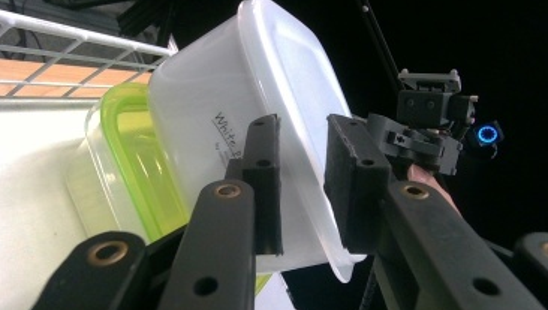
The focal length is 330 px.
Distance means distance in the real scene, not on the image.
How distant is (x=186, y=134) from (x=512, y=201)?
1.30 m

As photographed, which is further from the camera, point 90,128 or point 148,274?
point 90,128

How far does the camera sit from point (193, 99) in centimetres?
12.2

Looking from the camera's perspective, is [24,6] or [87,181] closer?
[87,181]

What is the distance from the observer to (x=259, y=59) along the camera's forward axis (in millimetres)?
105

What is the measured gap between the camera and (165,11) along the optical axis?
4.387 feet

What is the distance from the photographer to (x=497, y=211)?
1.11 metres

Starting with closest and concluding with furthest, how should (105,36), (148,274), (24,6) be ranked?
(148,274), (105,36), (24,6)

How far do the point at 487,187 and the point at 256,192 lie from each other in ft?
4.20

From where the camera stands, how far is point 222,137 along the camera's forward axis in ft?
0.39

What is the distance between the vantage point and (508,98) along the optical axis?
1.03 metres

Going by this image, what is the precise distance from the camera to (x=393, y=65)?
1110 millimetres

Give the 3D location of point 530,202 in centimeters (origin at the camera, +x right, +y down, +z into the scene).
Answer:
(87.1, 16.3, 107.4)

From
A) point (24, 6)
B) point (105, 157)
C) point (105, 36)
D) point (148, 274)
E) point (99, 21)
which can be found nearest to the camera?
point (148, 274)

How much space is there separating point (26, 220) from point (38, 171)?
0.074 ft

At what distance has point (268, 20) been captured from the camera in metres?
0.12

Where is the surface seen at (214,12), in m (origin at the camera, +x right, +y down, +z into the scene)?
(-0.241, -0.581, 1.322)

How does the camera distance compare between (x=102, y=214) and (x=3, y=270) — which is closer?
(x=3, y=270)

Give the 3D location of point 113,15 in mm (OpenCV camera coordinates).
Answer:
(-668, -579, 1351)

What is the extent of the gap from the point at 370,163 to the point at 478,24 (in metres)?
1.22

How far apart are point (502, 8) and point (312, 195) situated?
4.052 ft

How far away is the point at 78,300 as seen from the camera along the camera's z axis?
50 millimetres

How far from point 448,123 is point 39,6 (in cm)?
129.9
